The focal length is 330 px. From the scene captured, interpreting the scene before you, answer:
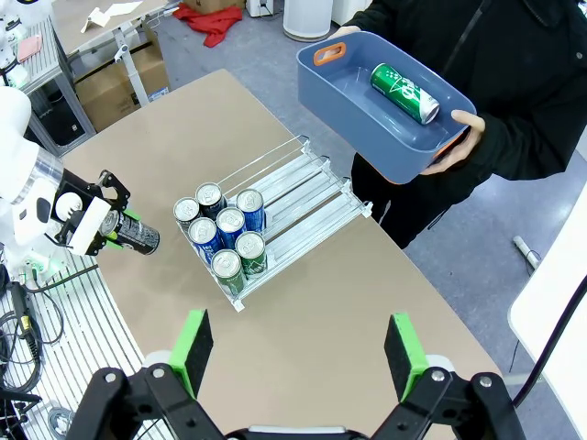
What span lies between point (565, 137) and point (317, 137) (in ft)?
5.41

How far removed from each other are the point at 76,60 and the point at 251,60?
140.2cm

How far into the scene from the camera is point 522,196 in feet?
6.31

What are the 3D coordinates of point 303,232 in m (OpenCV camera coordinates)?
(0.025, 0.007, 0.734)

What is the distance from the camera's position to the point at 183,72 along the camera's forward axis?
7.199 ft

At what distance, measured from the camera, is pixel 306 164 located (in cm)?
81.5

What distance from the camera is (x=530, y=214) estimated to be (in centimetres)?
187.1

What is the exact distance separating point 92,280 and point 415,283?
2.757 feet

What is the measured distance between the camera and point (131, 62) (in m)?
1.51

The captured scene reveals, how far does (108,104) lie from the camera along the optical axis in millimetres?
1722

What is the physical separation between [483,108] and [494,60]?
106 millimetres

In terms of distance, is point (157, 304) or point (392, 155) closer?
point (392, 155)

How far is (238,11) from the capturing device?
8.278ft

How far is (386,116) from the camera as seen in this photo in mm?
563

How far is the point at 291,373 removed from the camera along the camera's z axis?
0.61 metres

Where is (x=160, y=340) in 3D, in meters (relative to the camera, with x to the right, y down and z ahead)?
(-0.274, 0.232, 0.624)

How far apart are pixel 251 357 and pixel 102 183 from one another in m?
0.42

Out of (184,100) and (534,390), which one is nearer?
(184,100)

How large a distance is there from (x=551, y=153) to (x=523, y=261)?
1607 millimetres

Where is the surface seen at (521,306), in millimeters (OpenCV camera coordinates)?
(579, 196, 676)

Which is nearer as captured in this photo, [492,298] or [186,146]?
[186,146]

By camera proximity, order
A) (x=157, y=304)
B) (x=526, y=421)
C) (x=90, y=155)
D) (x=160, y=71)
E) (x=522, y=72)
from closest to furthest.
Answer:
(x=522, y=72) < (x=157, y=304) < (x=90, y=155) < (x=526, y=421) < (x=160, y=71)

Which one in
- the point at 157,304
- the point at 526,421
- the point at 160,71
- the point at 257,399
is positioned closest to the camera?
the point at 257,399
